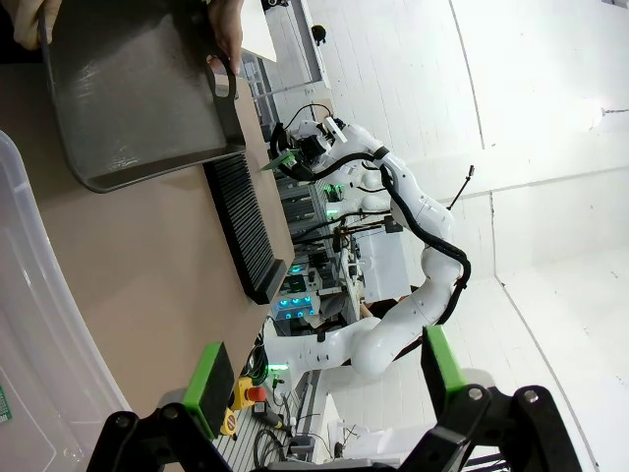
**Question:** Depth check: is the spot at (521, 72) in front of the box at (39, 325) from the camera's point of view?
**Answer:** No.

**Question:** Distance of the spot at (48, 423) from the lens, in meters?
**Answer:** 0.24 meters.

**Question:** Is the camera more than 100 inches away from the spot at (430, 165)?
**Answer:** Yes.

